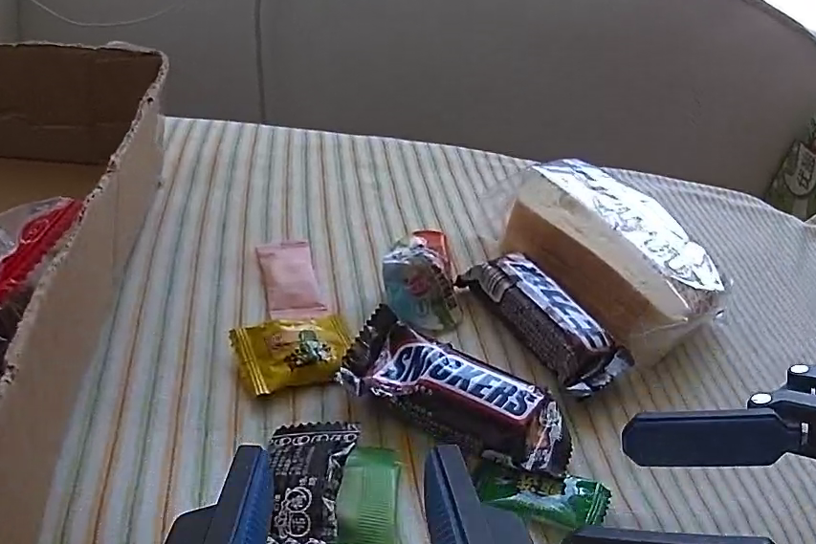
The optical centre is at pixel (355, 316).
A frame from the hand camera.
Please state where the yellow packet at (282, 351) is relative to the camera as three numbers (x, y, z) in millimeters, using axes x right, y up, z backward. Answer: -21, -14, -193
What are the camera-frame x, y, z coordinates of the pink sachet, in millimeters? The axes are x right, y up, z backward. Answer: -21, 6, -223
